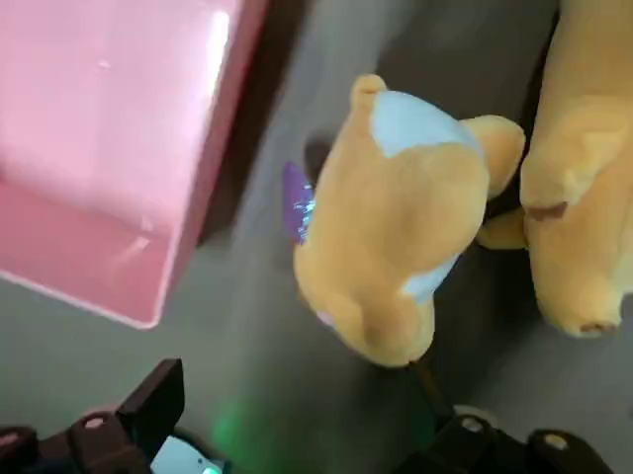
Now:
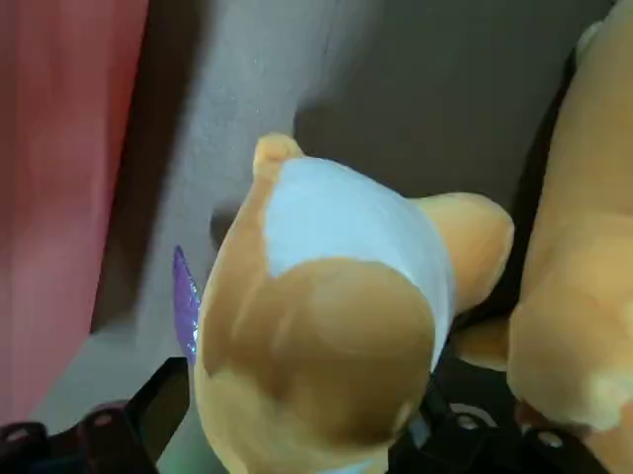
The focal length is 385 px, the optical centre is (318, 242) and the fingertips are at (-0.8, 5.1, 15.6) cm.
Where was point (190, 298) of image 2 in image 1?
[301, 195]
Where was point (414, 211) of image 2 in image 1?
[463, 126]
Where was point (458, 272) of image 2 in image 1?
[490, 166]
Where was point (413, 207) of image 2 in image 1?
[462, 124]
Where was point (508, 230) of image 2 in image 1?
[520, 138]
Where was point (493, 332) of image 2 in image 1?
[506, 220]
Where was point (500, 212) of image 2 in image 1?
[514, 125]
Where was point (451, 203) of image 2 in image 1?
[484, 120]
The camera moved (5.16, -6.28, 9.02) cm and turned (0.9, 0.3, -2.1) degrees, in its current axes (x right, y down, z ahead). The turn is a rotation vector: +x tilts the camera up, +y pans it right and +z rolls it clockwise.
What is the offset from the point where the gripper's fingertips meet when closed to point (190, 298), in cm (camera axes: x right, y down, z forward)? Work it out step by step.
Same point in image 1: (301, 195)
Lens distortion: small
With the camera's turn undone = (301, 195) rotated by (-0.9, -0.3, 2.1) degrees = (301, 200)
Parallax in x = 301 − 190 = 111 px
Pixels from centre = 301 − 318 = -17 px
Depth = (focal length × move right − pixels from centre × move ahead) ÷ parallax = (385 × 5.16 − (-17) × 9.02) ÷ 111 = (1986.6 − (-153.34)) ÷ 111 = 2139.94 ÷ 111 = 19.3 cm
Right of the camera = (x − centre x) × depth ÷ focal length = (190 − 318) × 19.3 ÷ 385 = -6.4 cm
Down from the camera = (y − centre y) × depth ÷ focal length = (298 − 242) × 19.3 ÷ 385 = 2.8 cm
Offset = (right, down, depth) − fingertips = (-6.4, 2.8, 19.3) − (-0.8, 5.1, 15.6) = (-5.6, -2.3, 3.7) cm
Between the fingers? no
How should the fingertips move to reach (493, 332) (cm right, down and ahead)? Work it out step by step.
Same point in image 1: (506, 220)
Lens distortion: small
With the camera's turn undone = (506, 220) rotated by (-0.9, -0.3, 2.1) degrees = (504, 233)
Parallax in y = 233 − 332 = -99 px
Pixels from centre = 233 − 242 = -9 px
Depth = (focal length × move down − pixels from centre × move ahead) ÷ parallax = (385 × (-6.28) − (-9) × 9.02) ÷ (-99) = (-2417.8 − (-81.18)) ÷ (-99) = -2336.62 ÷ (-99) = 23.6 cm
Right of the camera = (x − centre x) × depth ÷ focal length = (493 − 318) × 23.6 ÷ 385 = 10.7 cm
Down from the camera = (y − centre y) × depth ÷ focal length = (332 − 242) × 23.6 ÷ 385 = 5.5 cm
Offset = (right, down, depth) − fingertips = (10.7, 5.5, 23.6) − (-0.8, 5.1, 15.6) = (11.5, 0.4, 8.0) cm
Between the fingers? no
